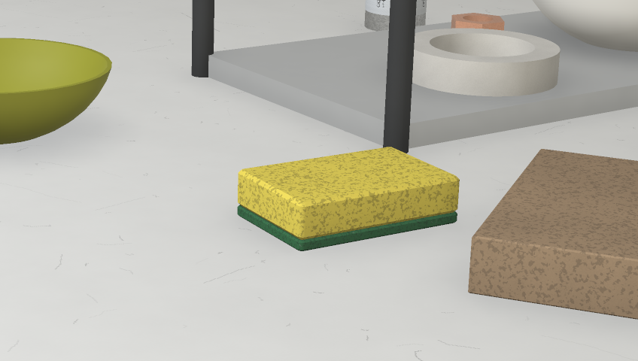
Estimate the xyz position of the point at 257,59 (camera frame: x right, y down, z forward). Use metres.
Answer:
(-0.046, -0.090, 1.166)

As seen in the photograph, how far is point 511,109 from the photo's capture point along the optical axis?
1061 mm

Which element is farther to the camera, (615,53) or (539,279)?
(615,53)

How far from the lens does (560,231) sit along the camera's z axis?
2.548 ft

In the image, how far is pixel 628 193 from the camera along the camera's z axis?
2.753 feet

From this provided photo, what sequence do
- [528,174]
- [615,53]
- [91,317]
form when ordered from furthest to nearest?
[615,53], [528,174], [91,317]

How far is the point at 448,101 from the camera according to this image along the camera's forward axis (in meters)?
1.06

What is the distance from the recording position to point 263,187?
2.771 ft

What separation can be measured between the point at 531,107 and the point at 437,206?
9.11 inches

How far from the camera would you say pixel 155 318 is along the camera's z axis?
0.73 metres

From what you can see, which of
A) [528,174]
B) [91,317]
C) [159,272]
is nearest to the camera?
[91,317]

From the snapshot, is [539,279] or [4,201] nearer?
[539,279]

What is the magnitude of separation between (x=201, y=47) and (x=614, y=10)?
31.3cm

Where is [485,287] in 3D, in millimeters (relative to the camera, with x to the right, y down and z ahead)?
(82, 53, 771)

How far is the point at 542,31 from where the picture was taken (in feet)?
4.25

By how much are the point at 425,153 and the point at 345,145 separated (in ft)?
0.17

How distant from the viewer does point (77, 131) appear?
1.02 meters

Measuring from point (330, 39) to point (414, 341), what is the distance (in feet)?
1.82

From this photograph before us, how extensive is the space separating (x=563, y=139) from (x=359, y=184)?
246 millimetres

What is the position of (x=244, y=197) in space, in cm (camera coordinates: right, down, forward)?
(-4.1, 0.9, 86.4)

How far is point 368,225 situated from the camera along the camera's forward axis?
0.84m

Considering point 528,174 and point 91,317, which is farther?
point 528,174

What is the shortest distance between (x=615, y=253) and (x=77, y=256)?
272 millimetres
